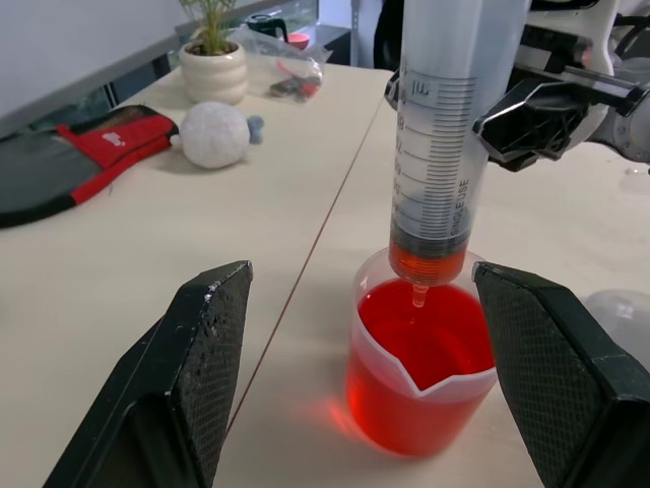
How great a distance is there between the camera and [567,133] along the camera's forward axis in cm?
15.2

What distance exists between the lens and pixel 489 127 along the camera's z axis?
134 mm

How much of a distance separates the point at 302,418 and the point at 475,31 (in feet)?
0.777

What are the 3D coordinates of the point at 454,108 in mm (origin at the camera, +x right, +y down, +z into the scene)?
(46, -48, 139)

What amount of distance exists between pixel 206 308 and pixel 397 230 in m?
0.129

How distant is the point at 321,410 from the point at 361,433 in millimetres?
30

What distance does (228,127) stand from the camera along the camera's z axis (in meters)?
0.443

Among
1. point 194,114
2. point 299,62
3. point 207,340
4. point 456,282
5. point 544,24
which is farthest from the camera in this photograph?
point 299,62

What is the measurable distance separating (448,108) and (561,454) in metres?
0.112

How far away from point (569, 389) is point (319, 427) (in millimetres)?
222

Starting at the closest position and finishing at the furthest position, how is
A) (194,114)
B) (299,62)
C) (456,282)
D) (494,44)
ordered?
(494,44)
(456,282)
(194,114)
(299,62)

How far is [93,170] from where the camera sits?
436 millimetres

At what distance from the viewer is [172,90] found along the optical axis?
0.618 meters

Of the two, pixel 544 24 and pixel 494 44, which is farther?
pixel 544 24

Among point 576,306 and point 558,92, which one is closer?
point 576,306

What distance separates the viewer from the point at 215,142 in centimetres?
44.2

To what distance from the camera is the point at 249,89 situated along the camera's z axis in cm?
62.7

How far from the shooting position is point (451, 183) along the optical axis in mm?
159

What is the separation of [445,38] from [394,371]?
0.139 metres

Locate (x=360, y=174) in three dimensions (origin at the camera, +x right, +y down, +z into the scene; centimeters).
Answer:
(4.3, -8.5, 48.0)

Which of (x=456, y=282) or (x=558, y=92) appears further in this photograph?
(x=456, y=282)

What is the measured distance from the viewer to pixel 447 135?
146mm

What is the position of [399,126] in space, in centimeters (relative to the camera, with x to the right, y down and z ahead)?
(3.0, -4.7, 16.0)
